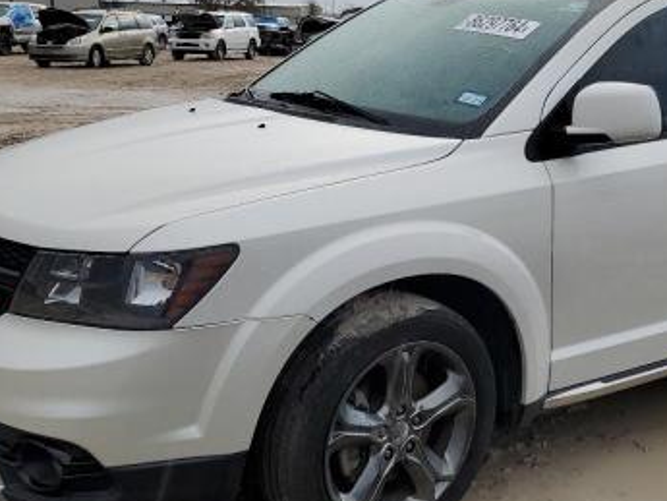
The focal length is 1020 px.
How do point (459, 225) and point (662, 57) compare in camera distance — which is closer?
point (459, 225)

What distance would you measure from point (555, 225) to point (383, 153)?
2.11 ft

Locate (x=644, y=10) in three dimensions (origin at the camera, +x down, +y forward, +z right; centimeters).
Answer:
(-90, 371, 116)

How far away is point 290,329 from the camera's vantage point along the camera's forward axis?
2.92 m

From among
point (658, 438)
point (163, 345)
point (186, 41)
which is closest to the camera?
point (163, 345)

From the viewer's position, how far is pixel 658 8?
376cm

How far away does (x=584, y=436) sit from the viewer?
4274mm

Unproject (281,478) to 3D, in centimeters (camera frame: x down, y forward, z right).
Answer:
(67, 302, -15)

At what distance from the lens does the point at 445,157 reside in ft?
10.7

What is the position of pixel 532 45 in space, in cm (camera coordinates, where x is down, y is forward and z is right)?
(-74, 363, 72)

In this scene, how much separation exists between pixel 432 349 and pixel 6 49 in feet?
121

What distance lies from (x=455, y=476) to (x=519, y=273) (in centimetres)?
72

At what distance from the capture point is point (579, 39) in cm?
356

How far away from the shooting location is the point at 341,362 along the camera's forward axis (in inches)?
118

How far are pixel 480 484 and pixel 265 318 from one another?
4.56 ft

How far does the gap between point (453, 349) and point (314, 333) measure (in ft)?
1.62

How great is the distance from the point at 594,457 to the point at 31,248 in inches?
92.4

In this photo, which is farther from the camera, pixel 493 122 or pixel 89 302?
pixel 493 122

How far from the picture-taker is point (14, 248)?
3.08 meters

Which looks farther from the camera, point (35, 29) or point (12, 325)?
point (35, 29)

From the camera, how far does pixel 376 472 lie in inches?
126

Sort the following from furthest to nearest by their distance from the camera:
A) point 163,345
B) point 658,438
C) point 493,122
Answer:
1. point 658,438
2. point 493,122
3. point 163,345

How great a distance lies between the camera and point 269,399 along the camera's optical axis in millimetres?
3001
